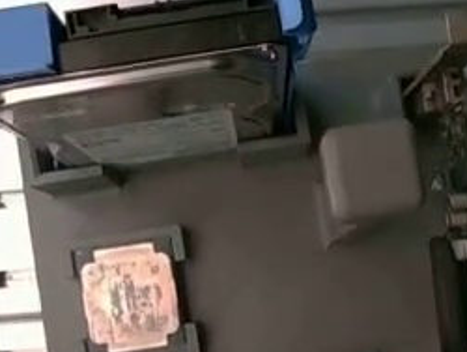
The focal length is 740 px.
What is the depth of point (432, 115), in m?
0.320
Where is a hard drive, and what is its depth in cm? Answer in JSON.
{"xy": [135, 62], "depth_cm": 21.6}
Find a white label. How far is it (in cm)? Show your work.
Location: (142, 137)
Edge pixels: (80, 154), (236, 128)
Size in pixels = √((236 - 80)² + (154 - 128)²) = 158 px
Actual size ≈ 6.5 cm
Depth = focal length · actual size / size in pixels = 740 · 6.5 / 158 = 30.4 cm
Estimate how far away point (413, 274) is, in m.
0.361
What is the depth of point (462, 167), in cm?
29.3
